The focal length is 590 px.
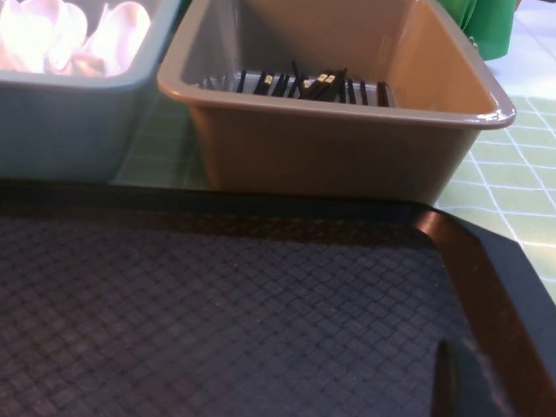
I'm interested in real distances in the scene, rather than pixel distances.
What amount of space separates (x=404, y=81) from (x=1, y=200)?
375mm

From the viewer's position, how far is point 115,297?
337 mm

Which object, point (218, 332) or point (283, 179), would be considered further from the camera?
point (283, 179)

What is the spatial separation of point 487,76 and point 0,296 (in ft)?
1.096

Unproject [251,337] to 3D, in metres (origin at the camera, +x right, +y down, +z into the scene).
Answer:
(-0.014, 0.068, 0.314)

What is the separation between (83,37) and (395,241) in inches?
14.21

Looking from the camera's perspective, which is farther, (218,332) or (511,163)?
(511,163)

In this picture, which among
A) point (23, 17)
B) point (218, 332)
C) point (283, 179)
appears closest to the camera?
point (218, 332)

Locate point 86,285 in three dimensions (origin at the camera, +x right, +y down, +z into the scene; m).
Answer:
(-0.108, 0.044, 0.345)

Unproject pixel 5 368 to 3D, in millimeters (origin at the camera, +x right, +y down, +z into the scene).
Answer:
(-131, 78, 294)

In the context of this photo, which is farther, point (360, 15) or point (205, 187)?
point (360, 15)

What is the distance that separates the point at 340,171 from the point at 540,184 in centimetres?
18.7

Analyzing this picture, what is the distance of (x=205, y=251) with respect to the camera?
0.373m

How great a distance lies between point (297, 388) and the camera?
28.7 cm

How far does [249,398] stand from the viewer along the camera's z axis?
0.925ft

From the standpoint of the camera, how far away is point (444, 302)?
1.104 ft

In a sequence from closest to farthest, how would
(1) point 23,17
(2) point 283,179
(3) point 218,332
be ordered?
1. (3) point 218,332
2. (2) point 283,179
3. (1) point 23,17

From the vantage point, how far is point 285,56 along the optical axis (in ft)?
2.022

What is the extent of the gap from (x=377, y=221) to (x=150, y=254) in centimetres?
14.9

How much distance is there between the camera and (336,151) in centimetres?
38.3

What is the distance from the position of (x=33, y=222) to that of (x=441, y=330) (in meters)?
0.260

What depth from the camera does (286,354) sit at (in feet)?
1.001

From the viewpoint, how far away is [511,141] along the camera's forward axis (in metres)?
0.541
